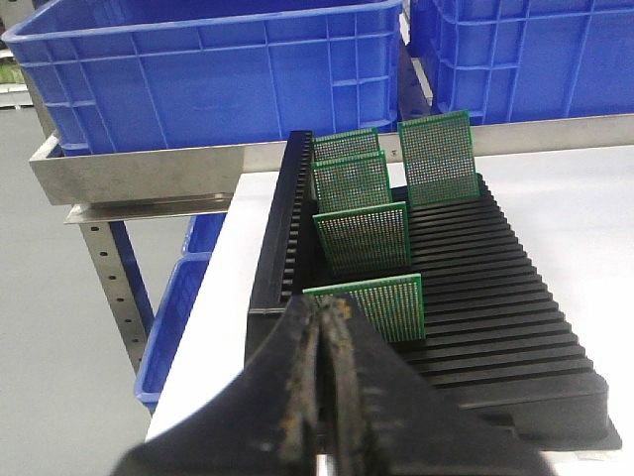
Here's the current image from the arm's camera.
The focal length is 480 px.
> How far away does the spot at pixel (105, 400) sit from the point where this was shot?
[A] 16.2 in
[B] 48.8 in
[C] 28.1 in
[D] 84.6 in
B
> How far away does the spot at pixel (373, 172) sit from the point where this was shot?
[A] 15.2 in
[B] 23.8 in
A
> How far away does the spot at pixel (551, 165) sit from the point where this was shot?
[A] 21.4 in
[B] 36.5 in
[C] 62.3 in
A
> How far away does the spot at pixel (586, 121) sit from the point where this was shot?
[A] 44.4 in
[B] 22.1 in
B
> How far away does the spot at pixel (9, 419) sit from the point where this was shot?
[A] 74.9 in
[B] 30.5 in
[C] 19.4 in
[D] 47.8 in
D
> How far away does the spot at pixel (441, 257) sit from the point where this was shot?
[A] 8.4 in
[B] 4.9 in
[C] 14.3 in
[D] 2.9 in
C
